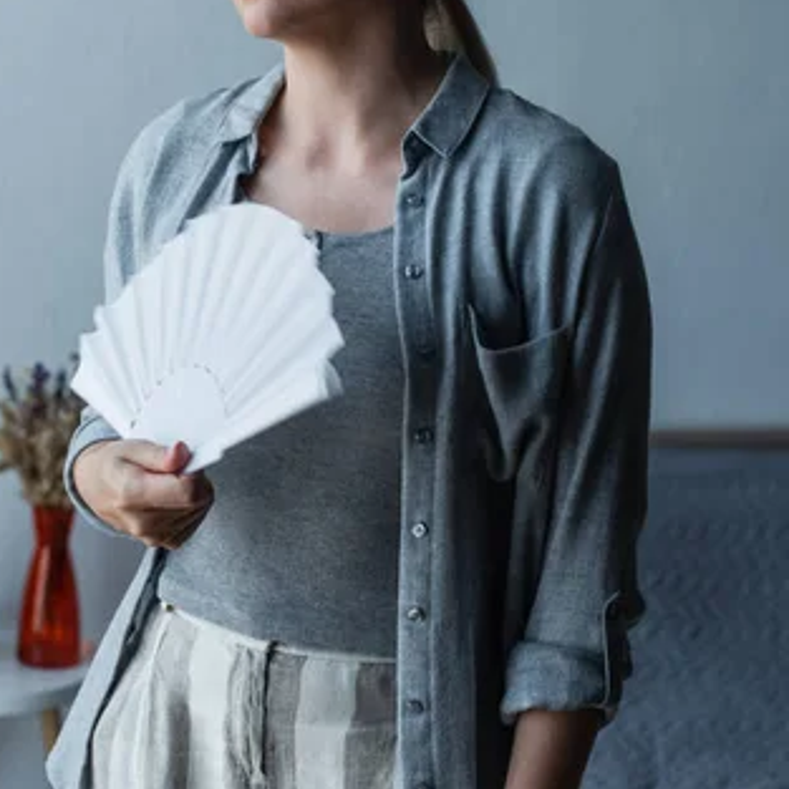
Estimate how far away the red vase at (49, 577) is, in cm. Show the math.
Edge pixels: (49, 504), (49, 669)
Real size ≈ 24.3 cm
Size in the image = 669 − 504 = 165 px
Focal length ≈ 1660 px
Depth = focal length × real size / size in the image = 1660 × 24.3 / 165 = 244.5 cm
